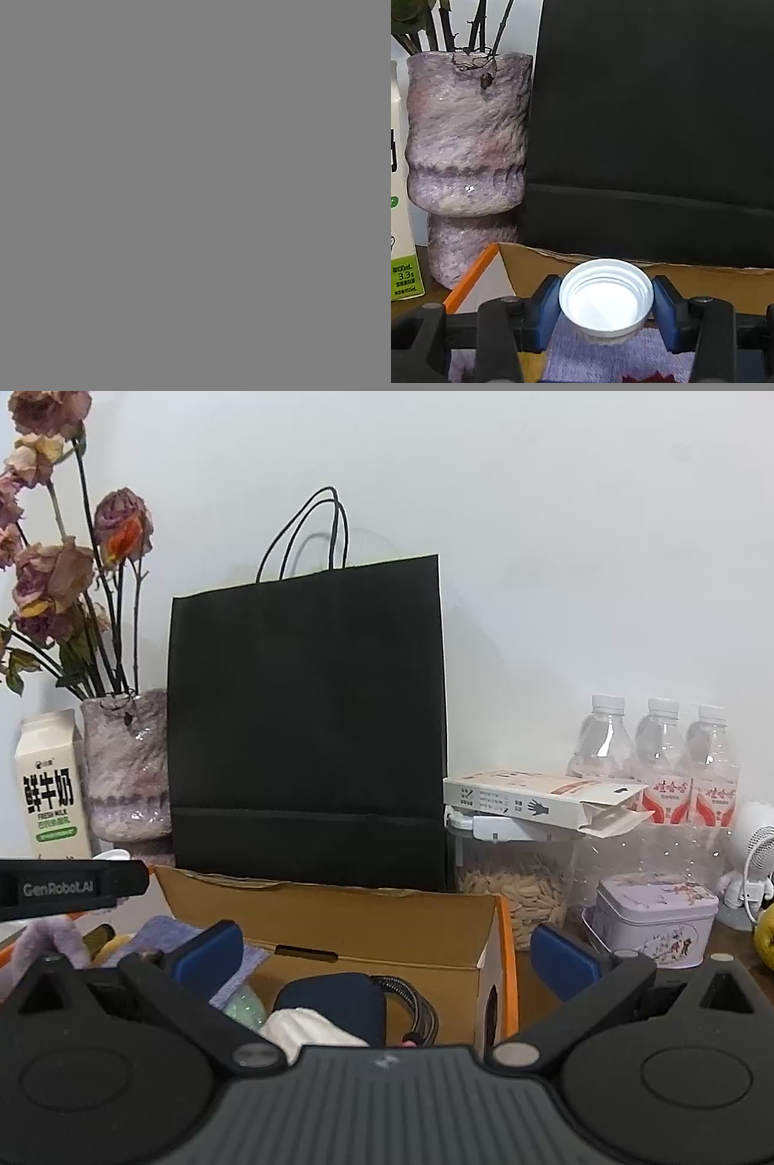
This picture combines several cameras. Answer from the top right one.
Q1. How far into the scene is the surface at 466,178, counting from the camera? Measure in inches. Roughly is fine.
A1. 12

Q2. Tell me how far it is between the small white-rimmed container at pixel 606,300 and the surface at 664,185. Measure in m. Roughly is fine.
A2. 0.19

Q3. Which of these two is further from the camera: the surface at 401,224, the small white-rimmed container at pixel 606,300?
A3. surface at 401,224

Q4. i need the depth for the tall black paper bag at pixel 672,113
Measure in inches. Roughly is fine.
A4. 11

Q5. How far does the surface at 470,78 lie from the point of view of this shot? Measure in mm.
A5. 281

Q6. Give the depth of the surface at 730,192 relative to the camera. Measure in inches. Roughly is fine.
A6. 12

